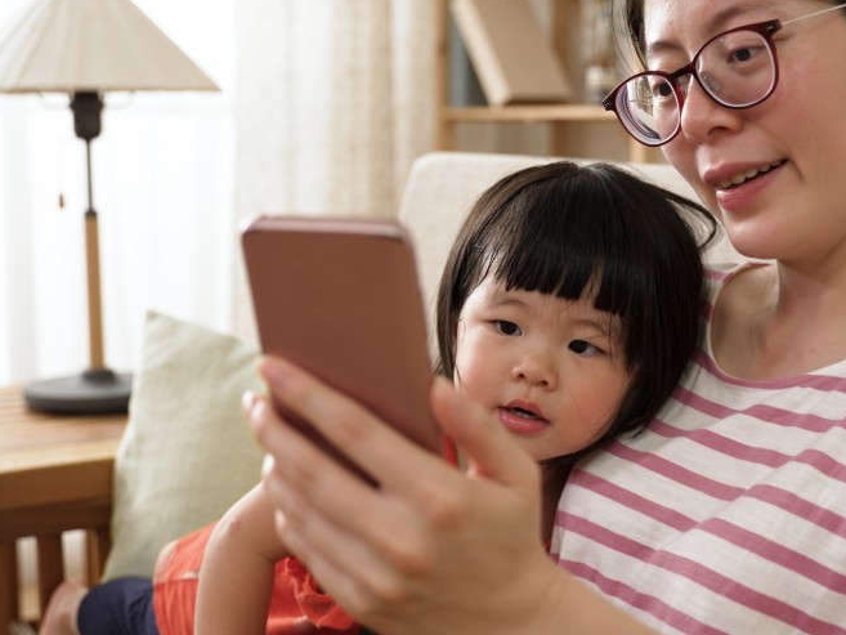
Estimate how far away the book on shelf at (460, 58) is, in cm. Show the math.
Opposite edges: (454, 18), (486, 106)
Actual size: about 23.1 cm
Size in the image = sqrt((486 - 454)^2 + (106 - 18)^2) = 94 px
Focal length: about 1320 px
Distance = focal length * actual size / size in the image = 1320 * 23.1 / 94 = 324.4 cm
